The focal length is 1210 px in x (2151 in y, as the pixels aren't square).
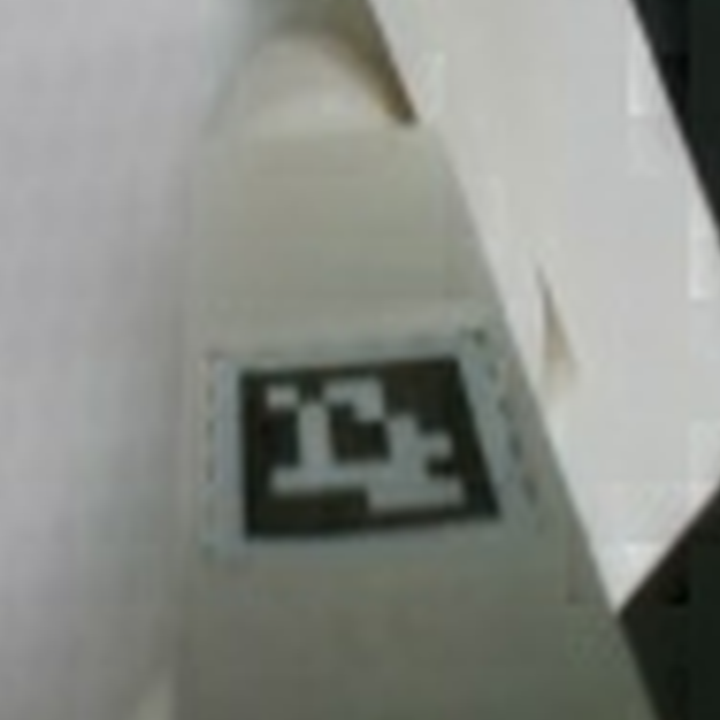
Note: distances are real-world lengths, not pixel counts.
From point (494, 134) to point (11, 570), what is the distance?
8.8 cm

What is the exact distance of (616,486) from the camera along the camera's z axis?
171 millimetres

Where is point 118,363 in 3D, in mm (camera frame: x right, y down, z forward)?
(-38, 0, 188)

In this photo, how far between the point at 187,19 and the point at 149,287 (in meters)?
0.024

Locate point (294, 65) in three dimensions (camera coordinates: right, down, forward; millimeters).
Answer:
(-9, -23, 170)

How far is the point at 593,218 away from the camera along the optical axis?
0.164 metres

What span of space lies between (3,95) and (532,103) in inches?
3.10

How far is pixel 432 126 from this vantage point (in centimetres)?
16.0

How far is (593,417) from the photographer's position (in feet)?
0.554

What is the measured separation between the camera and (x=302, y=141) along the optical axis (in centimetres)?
15.8

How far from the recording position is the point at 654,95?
0.162 metres

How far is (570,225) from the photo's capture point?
6.45 inches

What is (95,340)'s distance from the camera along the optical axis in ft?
0.614

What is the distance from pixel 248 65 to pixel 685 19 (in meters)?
0.068

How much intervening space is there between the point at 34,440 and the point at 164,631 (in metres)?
0.027

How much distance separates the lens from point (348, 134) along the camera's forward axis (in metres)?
0.163

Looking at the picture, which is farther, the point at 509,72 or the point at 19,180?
the point at 19,180

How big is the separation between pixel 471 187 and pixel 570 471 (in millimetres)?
28

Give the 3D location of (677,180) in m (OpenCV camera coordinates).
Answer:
(0.043, -0.014, 0.164)
